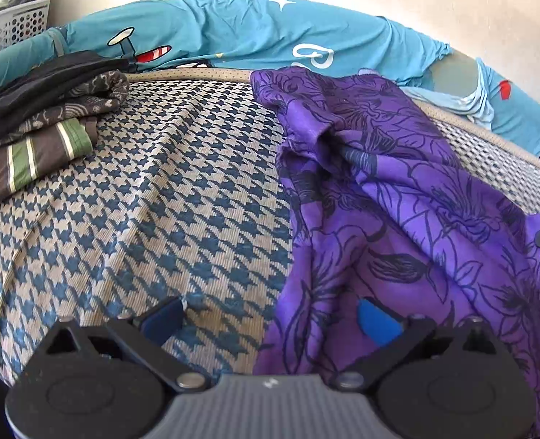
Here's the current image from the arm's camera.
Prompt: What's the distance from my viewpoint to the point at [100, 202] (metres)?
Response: 0.198 m, roughly.

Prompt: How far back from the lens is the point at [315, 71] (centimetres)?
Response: The point at [315, 71] sits about 44.3 cm away.

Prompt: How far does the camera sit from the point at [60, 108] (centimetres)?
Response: Roughly 25.2 cm from the viewpoint.

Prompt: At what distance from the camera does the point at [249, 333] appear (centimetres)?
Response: Approximately 14.1 cm.

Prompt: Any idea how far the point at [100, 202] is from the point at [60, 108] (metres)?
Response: Around 0.195 m, point to point.

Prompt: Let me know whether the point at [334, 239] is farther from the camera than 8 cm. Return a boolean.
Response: True

